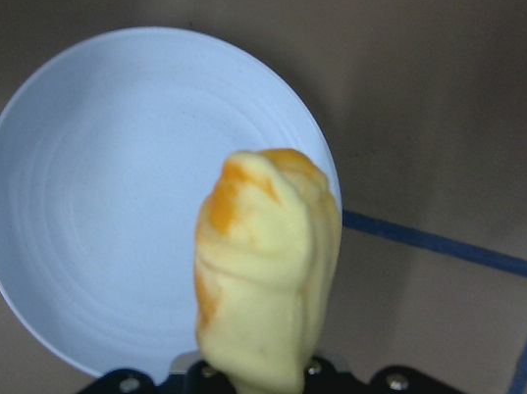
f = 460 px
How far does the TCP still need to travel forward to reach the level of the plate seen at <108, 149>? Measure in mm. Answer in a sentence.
To be level with the plate seen at <108, 149>, the gripper must still advance 117 millimeters.
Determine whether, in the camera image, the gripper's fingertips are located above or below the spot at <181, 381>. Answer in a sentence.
In the camera image, the gripper's fingertips are above the spot at <181, 381>.
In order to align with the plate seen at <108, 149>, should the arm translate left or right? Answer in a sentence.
In this image, the plate seen at <108, 149> sits on the gripper's left.
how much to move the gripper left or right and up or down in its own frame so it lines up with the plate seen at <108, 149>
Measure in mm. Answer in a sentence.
In the gripper's own frame, pointing the fingers straight at the plate seen at <108, 149> calls for a shift of 77 millimeters left and 55 millimeters up.
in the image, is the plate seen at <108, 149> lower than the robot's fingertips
No.
